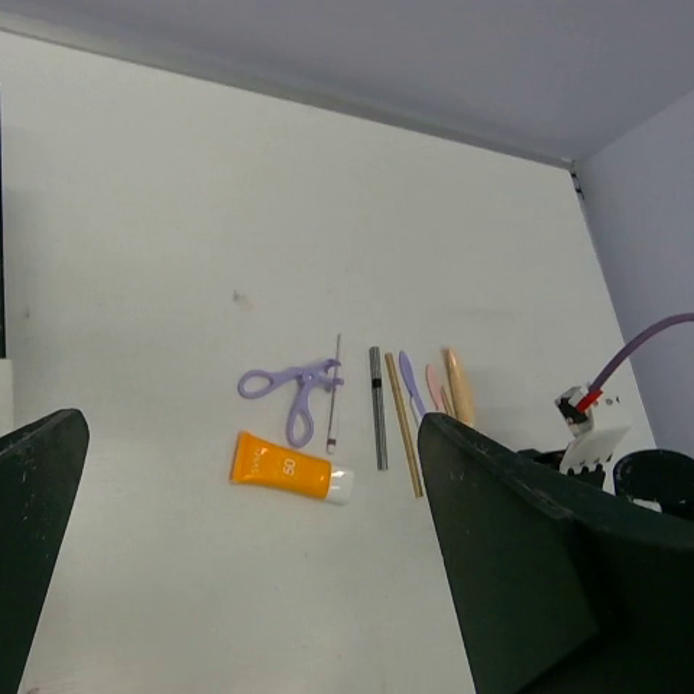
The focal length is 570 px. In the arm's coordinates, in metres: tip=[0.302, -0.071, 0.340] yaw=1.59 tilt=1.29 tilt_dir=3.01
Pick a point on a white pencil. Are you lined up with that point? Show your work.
White pencil: at (334, 415)
Spot straight below the gripper: (67, 519)
Offset right in the picture ≈ 0.236 m
Offset up in the picture ≈ 0.108 m
Picture right, in the arm's axes = (cos(yaw), sin(yaw)) = (cos(1.59), sin(1.59)) = (-0.019, 1.000)
Picture up, in the arm's axes = (-sin(yaw), cos(yaw)) = (-1.000, -0.019)
Move = offset right × picture right + offset up × picture up = 0.236 × (-0.019, 1.000) + 0.108 × (-1.000, -0.019) = (-0.112, 0.234) m
New position = tip + move = (0.302, -0.071) + (-0.112, 0.234) = (0.190, 0.163) m
Length of the move = √((-0.112)² + 0.234²) = 0.259 m
Lined up (within 0.02 m)? 0.259 ≥ 0.02, so no
